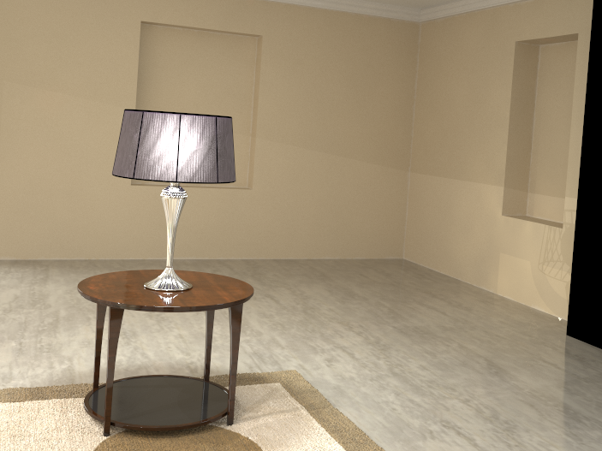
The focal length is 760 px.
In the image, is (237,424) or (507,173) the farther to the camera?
(507,173)

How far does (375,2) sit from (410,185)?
173 centimetres

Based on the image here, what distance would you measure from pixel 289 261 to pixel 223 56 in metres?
1.87

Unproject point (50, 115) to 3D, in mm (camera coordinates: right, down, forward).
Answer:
(-1943, -862, 5940)

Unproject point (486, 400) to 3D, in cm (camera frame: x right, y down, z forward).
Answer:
(84, 79, 346)

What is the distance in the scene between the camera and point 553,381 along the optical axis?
379 centimetres

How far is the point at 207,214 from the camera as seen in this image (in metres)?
6.50

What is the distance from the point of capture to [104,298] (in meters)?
2.78

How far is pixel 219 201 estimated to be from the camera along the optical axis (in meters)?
6.52

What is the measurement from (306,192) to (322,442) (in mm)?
4071

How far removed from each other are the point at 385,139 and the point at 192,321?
10.4 ft

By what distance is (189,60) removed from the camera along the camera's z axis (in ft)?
21.0

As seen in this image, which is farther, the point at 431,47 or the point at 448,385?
the point at 431,47

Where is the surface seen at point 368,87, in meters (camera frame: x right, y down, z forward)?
(0.62, -1.26, 6.86)

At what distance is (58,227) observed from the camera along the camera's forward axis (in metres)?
6.09

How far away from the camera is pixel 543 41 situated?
5.49 metres

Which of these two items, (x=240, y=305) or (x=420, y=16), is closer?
(x=240, y=305)

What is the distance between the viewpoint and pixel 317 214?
6.86 meters

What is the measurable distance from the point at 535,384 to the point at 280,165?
3477 mm

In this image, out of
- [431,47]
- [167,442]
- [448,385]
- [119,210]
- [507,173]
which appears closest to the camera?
[167,442]

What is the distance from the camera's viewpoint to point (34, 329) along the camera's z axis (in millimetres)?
4171

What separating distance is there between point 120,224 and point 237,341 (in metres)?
3.55

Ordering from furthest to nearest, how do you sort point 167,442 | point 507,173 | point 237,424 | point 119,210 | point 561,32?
point 119,210 > point 507,173 > point 561,32 > point 237,424 > point 167,442
